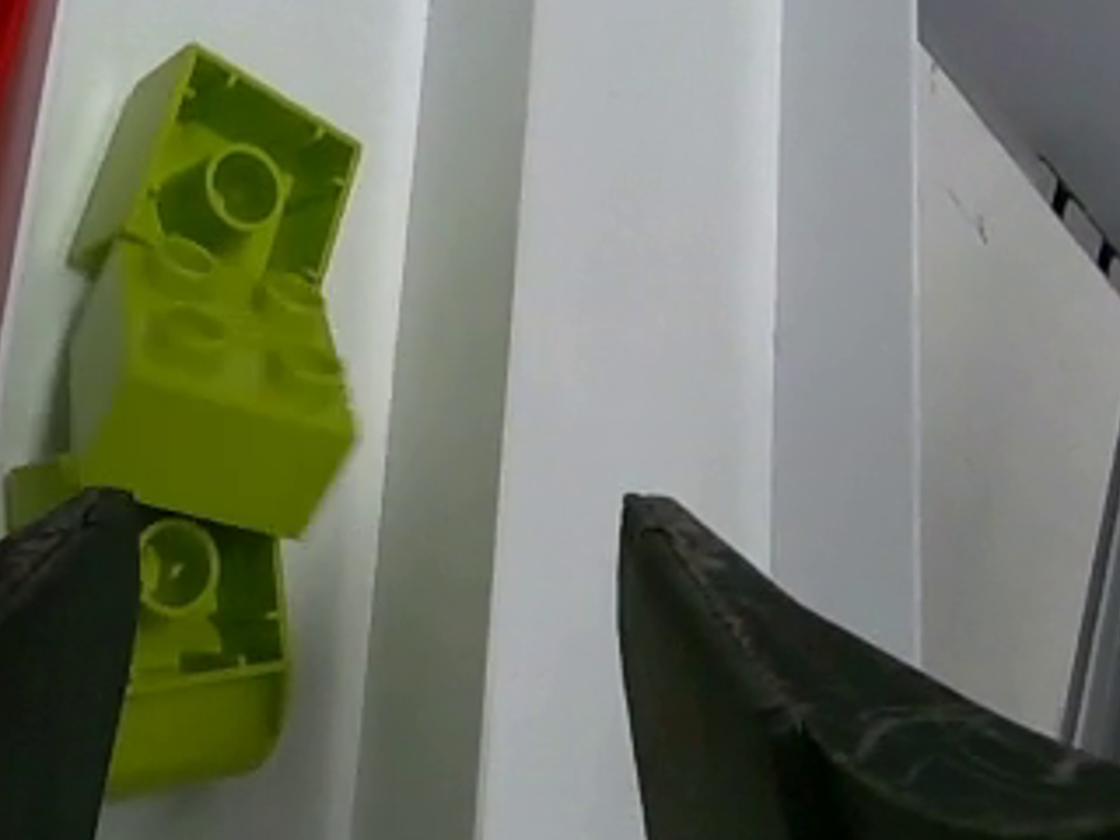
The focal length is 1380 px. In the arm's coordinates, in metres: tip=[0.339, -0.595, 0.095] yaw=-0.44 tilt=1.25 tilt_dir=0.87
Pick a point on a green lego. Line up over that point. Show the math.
Green lego: pixel (225, 166)
Where the gripper would land: (169, 567)
Offset right in the image ≈ 0.003 m
Offset up in the image ≈ 0.058 m
Image right, in the arm's axes = (cos(yaw), sin(yaw)) = (cos(-0.44), sin(-0.44)) = (0.905, -0.426)
Image up, in the arm's axes = (-sin(yaw), cos(yaw)) = (0.426, 0.905)
Move = offset right × image right + offset up × image up = 0.003 × (0.905, -0.426) + 0.058 × (0.426, 0.905) = (0.027, 0.051) m
New position = tip + move = (0.339, -0.595) + (0.027, 0.051) = (0.366, -0.544) m
Distance to move = √(0.027² + 0.051²) = 0.058 m
Lined up already (within 0.02 m)? 0.058 ≥ 0.02, so no
